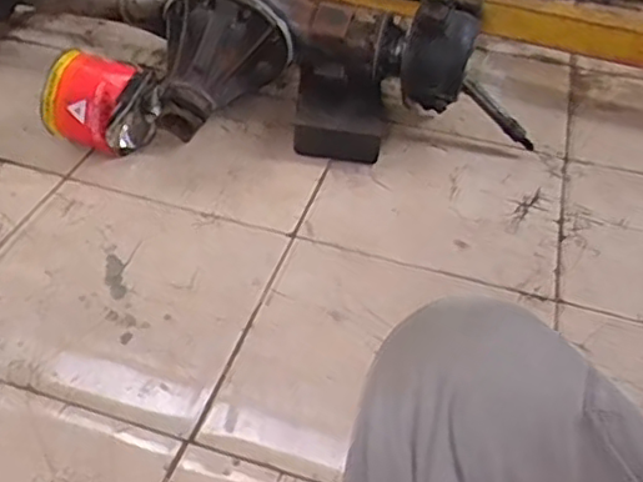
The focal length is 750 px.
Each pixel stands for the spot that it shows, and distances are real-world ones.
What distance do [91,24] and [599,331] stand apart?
1.214 m

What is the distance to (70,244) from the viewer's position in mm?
1140

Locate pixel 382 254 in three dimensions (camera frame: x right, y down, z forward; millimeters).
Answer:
(94, 20, 1180)

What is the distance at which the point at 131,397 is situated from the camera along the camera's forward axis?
0.939 m

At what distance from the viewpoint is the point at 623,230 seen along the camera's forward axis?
1253mm

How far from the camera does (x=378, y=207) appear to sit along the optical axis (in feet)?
4.150

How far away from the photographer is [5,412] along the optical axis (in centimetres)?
90.4

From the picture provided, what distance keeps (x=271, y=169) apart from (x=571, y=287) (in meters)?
0.530

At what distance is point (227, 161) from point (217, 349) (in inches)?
17.09

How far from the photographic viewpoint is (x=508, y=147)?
56.19 inches

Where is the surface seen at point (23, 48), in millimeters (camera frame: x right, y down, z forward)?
(-656, -424, 1619)

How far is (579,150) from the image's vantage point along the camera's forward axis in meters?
1.431

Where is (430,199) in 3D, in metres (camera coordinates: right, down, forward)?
(0.185, -0.072, 1.301)

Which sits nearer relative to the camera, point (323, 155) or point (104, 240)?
point (104, 240)

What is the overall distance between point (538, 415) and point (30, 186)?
41.27 inches

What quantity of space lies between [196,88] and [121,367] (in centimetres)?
55.1

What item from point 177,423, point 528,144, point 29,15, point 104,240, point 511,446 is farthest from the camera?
point 29,15

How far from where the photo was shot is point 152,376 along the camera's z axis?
38.22 inches

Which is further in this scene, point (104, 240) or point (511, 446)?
point (104, 240)

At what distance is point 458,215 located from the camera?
1.276 meters

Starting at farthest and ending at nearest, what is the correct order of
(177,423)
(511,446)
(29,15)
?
1. (29,15)
2. (177,423)
3. (511,446)

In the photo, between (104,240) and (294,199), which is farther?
(294,199)

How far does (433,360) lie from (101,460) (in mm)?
585
